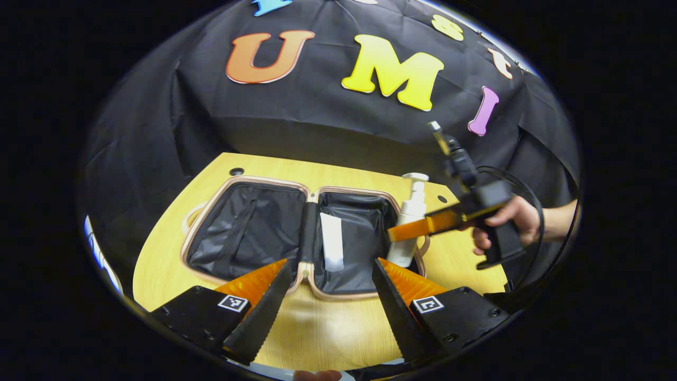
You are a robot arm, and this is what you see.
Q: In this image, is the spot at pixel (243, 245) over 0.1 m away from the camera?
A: Yes.
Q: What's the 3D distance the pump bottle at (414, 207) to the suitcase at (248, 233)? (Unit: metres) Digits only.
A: 0.35
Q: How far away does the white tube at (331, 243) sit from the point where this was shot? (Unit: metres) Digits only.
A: 0.38
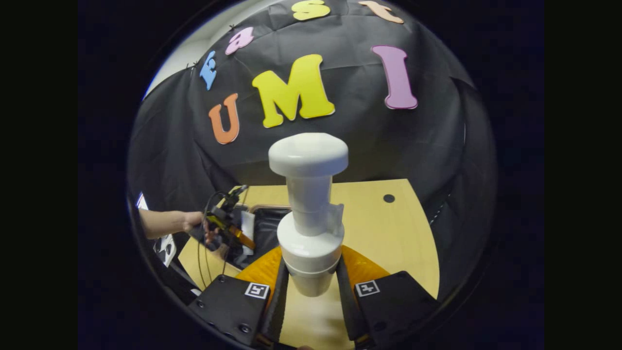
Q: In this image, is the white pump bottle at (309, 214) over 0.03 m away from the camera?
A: Yes.
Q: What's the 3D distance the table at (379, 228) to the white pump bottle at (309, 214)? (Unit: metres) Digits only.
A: 0.51
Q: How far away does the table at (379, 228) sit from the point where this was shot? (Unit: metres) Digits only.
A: 0.50
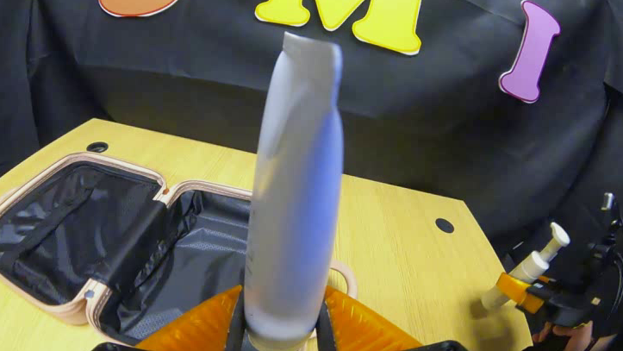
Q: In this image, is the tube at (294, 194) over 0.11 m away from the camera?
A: No.
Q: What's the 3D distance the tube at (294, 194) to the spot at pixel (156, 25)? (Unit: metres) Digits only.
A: 0.62
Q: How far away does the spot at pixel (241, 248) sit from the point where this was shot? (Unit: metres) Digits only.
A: 0.37
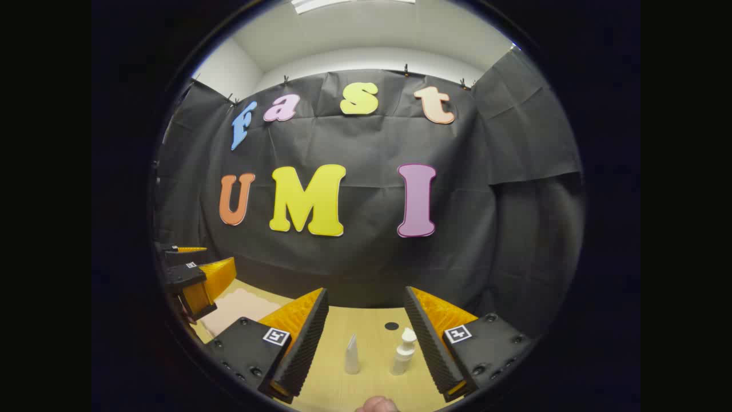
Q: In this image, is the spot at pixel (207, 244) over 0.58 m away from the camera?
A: Yes.
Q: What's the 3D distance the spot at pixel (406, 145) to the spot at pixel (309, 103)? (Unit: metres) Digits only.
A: 0.62
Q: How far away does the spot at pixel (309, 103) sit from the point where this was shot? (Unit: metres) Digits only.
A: 0.83
